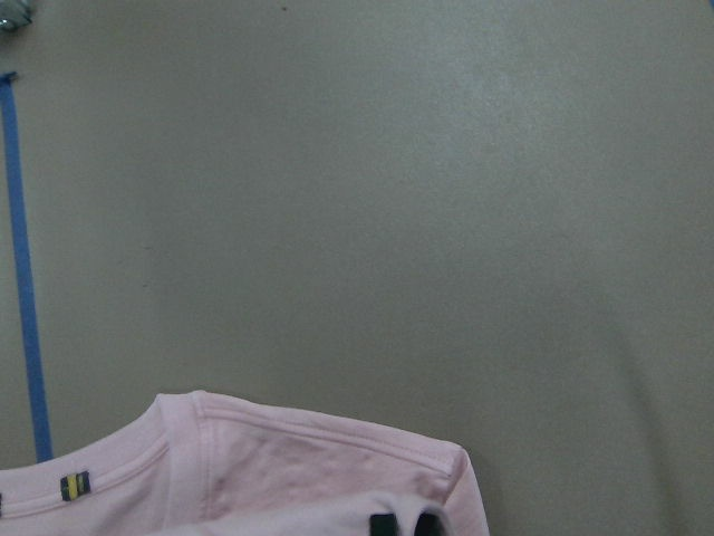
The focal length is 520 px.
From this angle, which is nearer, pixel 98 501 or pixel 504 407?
pixel 504 407

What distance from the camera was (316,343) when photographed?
0.263 metres

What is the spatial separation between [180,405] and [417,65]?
221 millimetres

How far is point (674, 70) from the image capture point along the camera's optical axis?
10.04 inches

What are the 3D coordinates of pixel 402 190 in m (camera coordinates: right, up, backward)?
(0.023, 0.040, -0.270)

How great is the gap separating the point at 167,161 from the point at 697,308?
283 millimetres

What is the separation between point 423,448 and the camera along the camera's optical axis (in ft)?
0.790

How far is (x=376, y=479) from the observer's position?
243 millimetres

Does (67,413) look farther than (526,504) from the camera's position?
Yes

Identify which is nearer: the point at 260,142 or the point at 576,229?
the point at 576,229

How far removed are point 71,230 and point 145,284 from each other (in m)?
0.060

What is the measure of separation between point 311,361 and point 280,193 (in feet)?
0.302

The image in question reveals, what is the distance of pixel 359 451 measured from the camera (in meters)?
0.247

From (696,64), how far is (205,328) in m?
0.283

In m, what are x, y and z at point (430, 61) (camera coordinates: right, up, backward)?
(0.039, 0.111, -0.279)

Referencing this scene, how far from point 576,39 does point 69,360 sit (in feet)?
1.057

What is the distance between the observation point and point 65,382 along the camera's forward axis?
0.284 metres

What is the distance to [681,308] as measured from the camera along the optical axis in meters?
0.235

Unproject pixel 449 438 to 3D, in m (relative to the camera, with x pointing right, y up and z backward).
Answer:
(0.043, -0.081, -0.244)

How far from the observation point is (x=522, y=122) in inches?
10.40

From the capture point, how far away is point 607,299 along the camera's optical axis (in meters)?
0.242
